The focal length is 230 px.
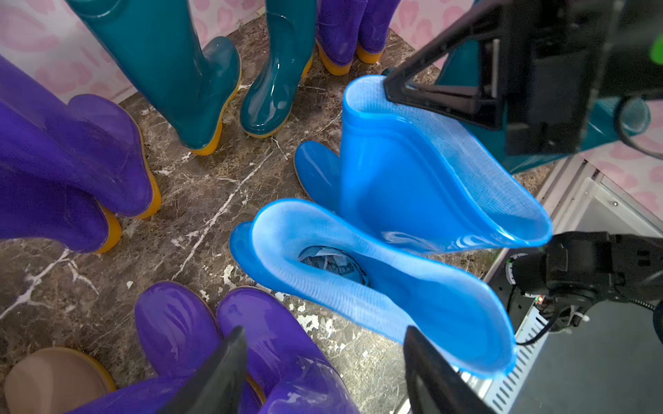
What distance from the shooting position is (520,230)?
0.158m

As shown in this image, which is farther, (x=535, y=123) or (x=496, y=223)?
(x=496, y=223)

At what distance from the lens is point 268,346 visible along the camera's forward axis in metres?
0.304

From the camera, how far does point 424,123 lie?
0.177 meters

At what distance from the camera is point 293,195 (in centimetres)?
42.9

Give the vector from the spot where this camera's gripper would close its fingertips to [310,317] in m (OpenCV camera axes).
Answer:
(-0.021, 0.117, 0.277)

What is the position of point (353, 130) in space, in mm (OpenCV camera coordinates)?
(22, -53, 175)

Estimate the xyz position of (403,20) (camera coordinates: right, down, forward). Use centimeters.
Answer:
(21.1, -45.9, 61.1)

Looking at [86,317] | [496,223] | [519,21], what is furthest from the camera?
[86,317]

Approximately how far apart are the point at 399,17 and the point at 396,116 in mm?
622

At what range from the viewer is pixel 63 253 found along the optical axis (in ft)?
1.197

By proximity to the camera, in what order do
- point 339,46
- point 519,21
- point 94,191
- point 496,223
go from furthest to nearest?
1. point 339,46
2. point 94,191
3. point 496,223
4. point 519,21

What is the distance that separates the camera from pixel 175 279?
0.370 metres

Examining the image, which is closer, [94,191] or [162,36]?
[162,36]

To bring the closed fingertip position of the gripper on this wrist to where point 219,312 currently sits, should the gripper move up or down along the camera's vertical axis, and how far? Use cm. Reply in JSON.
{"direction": "down", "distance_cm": 8.9}

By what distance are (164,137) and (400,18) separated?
63.6cm

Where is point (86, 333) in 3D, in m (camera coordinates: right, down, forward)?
(-0.348, 0.174, 0.339)

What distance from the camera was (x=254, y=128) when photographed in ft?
1.370

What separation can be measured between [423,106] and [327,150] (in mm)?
266

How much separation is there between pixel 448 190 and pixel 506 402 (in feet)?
1.317

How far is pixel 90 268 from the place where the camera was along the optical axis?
0.363 metres

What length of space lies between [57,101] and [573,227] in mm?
843

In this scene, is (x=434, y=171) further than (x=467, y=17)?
Yes

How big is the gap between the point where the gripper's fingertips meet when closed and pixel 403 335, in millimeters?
63

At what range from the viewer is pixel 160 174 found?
1.365 ft

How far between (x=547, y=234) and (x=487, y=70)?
0.106m

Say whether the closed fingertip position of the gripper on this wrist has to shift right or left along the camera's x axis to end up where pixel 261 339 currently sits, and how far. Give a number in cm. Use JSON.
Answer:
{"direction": "left", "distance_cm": 8.4}
